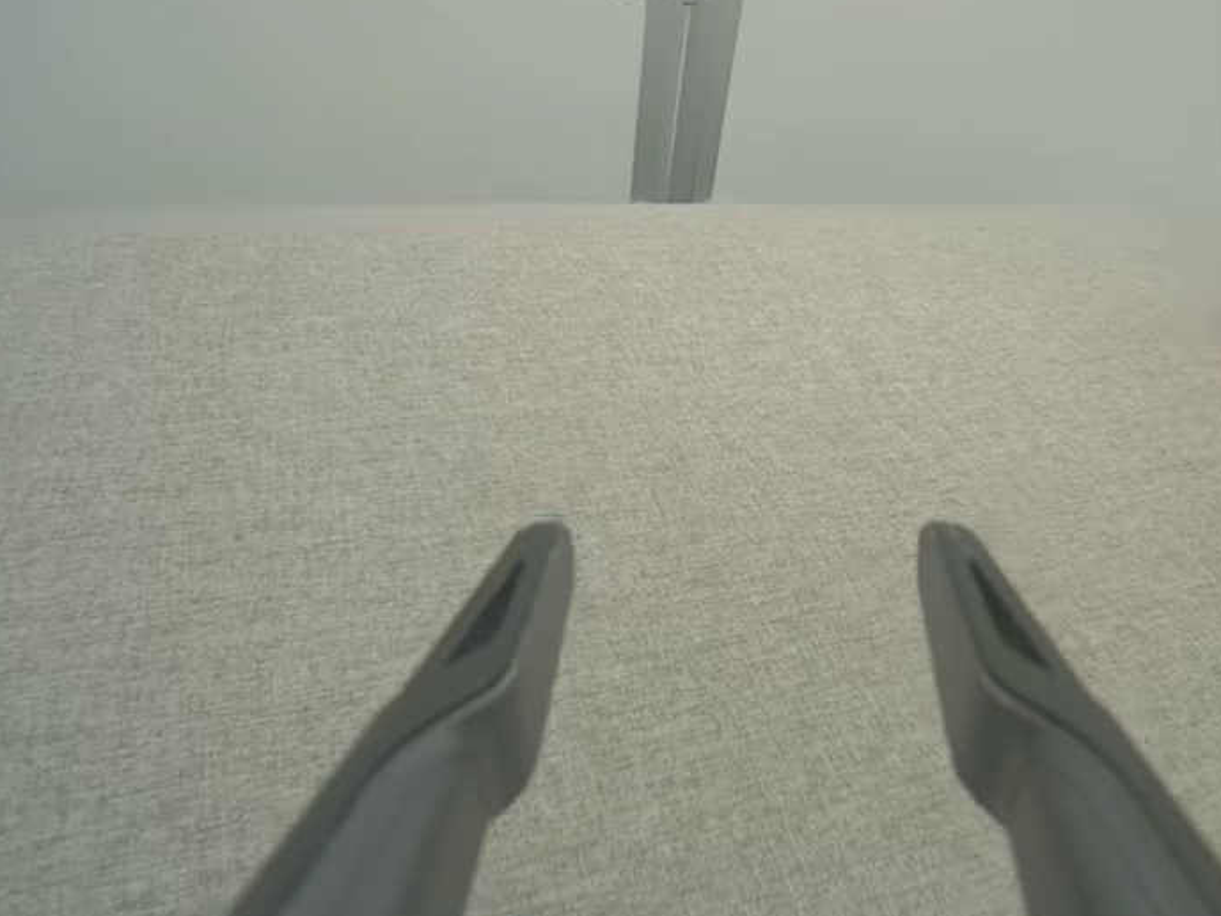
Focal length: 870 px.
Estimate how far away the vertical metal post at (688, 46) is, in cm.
66.7
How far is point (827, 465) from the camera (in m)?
0.25
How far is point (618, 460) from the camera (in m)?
0.24
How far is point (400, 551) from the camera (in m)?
0.20
